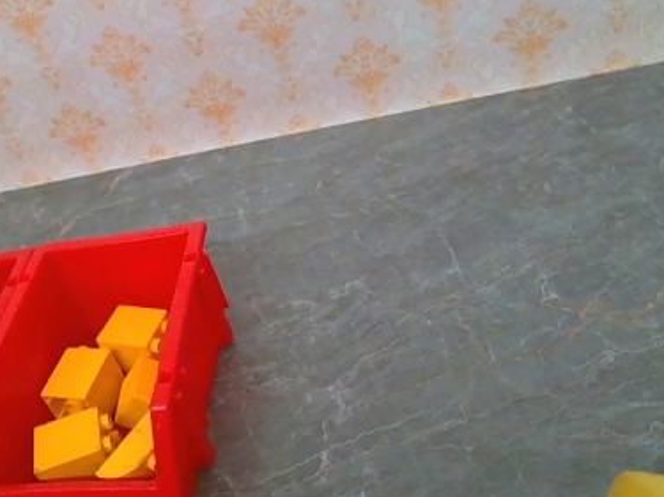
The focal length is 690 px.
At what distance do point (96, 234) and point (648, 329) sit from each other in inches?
16.51

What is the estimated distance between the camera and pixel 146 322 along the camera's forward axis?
42.9 cm

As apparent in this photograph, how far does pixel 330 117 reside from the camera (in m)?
0.66

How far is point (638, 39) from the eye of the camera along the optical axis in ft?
2.04

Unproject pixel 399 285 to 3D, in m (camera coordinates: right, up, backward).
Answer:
(0.043, -0.024, -0.464)

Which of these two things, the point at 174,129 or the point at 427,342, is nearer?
the point at 427,342

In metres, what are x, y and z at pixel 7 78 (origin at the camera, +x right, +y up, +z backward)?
(-0.305, 0.160, -0.620)

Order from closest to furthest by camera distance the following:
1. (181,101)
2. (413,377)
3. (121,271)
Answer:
(413,377) → (121,271) → (181,101)

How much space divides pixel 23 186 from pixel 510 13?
0.49m

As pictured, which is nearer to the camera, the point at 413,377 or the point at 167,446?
the point at 167,446

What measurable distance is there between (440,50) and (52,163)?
39.3 centimetres

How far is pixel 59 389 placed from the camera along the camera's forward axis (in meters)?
0.40

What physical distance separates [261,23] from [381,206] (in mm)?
203

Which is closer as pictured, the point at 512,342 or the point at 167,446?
the point at 167,446

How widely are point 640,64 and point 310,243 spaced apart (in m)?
0.35

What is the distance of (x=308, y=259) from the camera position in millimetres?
502

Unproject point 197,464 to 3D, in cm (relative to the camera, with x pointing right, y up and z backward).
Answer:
(-7.3, -11.6, -36.7)

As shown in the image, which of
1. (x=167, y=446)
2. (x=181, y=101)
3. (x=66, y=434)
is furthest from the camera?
(x=181, y=101)

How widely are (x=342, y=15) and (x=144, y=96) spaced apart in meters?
0.20

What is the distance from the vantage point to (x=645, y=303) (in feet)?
1.37

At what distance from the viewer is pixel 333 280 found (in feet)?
1.58

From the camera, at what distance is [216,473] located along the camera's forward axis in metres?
0.38

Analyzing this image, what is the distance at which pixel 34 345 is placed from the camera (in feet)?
1.31
